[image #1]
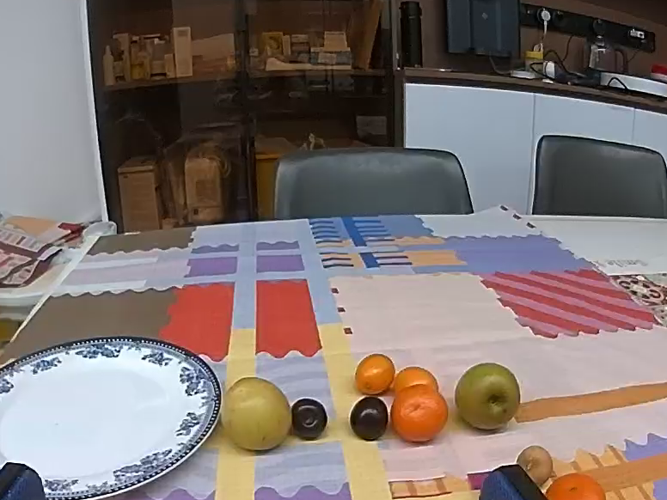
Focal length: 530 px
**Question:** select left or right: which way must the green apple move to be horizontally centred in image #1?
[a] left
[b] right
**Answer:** [a]

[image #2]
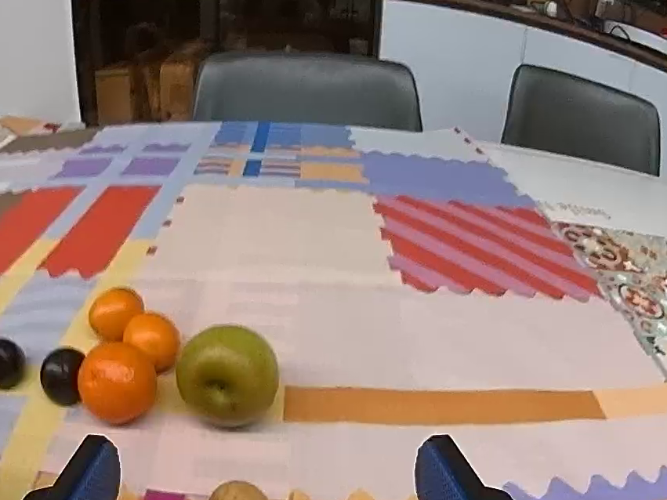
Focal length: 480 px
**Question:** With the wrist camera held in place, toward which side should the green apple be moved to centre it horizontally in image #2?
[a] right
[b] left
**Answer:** [a]

